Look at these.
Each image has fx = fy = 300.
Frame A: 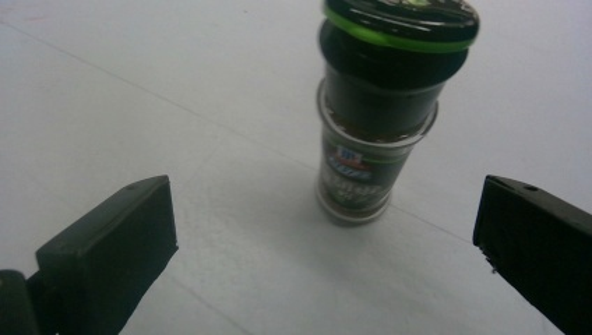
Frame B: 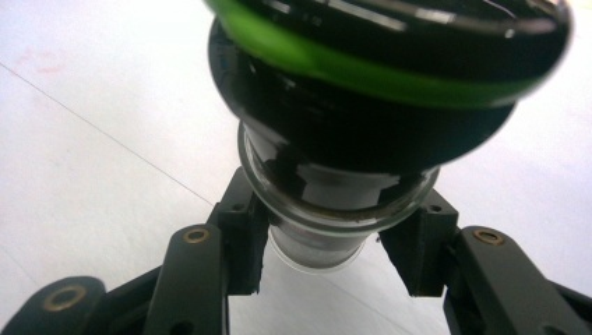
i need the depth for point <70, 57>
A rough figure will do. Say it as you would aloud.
two hundred seventy-four millimetres
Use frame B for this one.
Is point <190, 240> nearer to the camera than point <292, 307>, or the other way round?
point <190, 240>
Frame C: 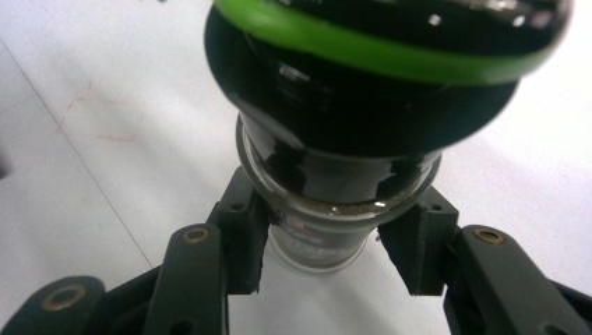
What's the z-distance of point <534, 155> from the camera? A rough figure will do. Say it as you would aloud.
one hundred forty-seven millimetres
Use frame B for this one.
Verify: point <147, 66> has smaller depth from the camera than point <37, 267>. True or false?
false
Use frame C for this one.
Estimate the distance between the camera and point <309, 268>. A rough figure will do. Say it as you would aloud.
one hundred twenty-one millimetres
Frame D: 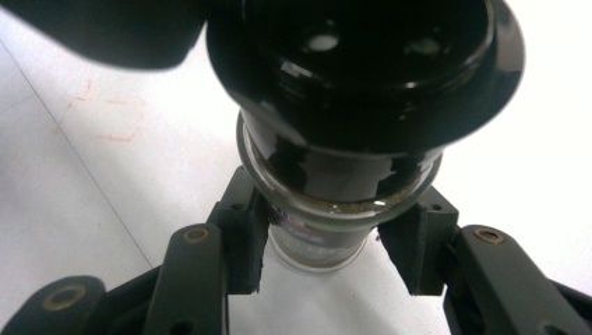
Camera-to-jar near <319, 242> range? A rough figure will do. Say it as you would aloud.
seventy-one millimetres
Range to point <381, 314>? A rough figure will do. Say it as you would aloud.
one hundred sixteen millimetres
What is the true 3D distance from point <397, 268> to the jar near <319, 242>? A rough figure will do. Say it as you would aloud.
twenty-eight millimetres
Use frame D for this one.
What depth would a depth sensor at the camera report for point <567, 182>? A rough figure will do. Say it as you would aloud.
one hundred forty-one millimetres
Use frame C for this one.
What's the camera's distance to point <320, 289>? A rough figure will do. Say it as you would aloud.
one hundred twenty millimetres
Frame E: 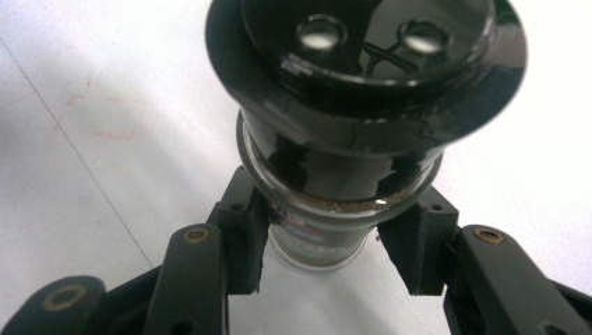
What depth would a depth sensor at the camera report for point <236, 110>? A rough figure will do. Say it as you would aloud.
one hundred fifty-nine millimetres
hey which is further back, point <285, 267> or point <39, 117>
point <39, 117>
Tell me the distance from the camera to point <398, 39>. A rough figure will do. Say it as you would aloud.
thirty-seven millimetres
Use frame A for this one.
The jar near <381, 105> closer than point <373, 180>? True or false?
true
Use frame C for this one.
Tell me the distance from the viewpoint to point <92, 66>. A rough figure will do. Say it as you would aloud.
one hundred seventy-five millimetres
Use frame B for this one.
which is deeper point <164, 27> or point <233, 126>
point <164, 27>
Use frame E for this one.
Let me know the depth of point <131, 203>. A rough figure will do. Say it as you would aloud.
one hundred thirty-six millimetres
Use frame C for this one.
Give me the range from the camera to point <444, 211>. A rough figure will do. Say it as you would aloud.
seventy-one millimetres
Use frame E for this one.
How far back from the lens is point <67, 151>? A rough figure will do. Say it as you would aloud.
one hundred forty-eight millimetres
